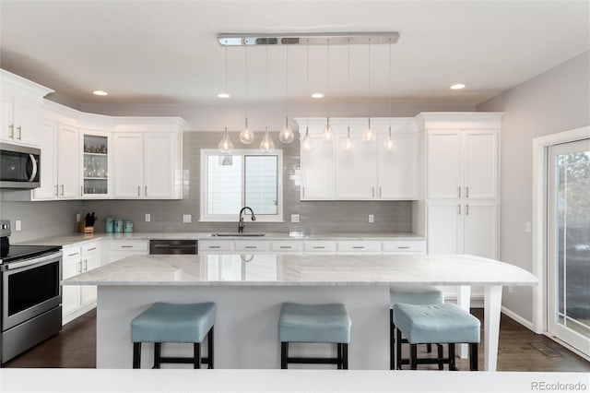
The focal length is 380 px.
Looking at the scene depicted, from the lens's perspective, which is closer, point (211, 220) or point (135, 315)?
point (135, 315)

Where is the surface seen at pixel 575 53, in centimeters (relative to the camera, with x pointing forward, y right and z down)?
(329, 245, -125)

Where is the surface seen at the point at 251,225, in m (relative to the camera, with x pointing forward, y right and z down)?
(5.27, -0.61, 0.41)

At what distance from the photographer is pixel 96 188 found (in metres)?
4.81

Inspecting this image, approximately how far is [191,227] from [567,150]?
14.7 feet

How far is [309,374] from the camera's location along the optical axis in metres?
0.86

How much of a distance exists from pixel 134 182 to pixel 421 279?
3.98m

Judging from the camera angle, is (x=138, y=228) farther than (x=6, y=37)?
Yes

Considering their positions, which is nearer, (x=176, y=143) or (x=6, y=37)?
(x=6, y=37)

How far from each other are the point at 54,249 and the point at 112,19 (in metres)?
2.26

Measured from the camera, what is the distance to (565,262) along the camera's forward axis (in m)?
3.64

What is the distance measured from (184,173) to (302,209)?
1731 mm

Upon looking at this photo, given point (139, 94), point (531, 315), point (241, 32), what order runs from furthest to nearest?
point (139, 94) > point (531, 315) > point (241, 32)

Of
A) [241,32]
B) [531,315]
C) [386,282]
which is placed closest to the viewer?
[386,282]

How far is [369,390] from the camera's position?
2.60ft

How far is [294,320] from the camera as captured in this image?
88.4 inches

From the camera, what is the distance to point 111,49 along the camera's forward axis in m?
3.27

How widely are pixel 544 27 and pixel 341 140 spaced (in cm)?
250

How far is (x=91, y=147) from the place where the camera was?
476cm

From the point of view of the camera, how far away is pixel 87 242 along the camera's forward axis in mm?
4285

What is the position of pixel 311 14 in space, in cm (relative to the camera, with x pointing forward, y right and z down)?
(263, 11, -127)

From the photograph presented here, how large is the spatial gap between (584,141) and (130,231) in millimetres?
5224

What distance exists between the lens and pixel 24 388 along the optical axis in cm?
78
